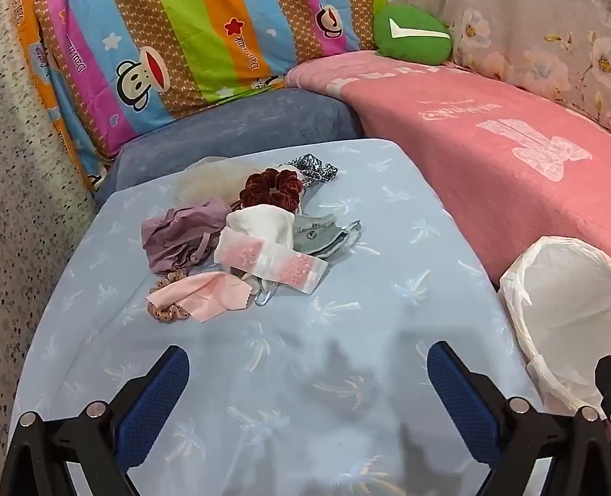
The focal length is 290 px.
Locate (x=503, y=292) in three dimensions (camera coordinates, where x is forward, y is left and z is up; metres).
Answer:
(0.261, -0.214, -0.046)

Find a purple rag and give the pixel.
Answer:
(180,239)

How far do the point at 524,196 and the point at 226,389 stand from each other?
0.496m

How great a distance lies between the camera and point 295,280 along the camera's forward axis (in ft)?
0.991

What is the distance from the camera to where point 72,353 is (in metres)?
0.284

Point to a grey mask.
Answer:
[326,234]

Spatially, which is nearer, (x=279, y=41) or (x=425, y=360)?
(x=425, y=360)

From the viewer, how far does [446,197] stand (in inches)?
21.78

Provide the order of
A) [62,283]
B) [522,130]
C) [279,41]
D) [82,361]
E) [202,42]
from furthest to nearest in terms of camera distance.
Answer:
[279,41]
[202,42]
[522,130]
[62,283]
[82,361]

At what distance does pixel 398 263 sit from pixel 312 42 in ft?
3.418

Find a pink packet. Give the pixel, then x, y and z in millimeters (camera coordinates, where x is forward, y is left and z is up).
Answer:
(271, 264), at (300, 35, -17)

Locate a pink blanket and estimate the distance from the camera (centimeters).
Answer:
(515, 173), 37.7 centimeters

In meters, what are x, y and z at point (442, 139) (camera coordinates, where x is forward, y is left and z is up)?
(0.500, -0.266, 0.215)

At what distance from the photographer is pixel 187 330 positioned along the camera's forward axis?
0.295m

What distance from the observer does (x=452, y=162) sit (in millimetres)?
498

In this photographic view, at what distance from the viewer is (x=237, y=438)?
206 mm

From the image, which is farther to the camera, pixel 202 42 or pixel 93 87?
pixel 202 42

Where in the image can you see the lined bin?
(579,316)

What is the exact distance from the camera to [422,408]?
0.204 metres

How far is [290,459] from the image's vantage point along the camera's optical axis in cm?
19.0

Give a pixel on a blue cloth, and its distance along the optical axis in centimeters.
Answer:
(282,406), 22.4 centimeters

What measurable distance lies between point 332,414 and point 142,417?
186mm

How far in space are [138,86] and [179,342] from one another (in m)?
0.898
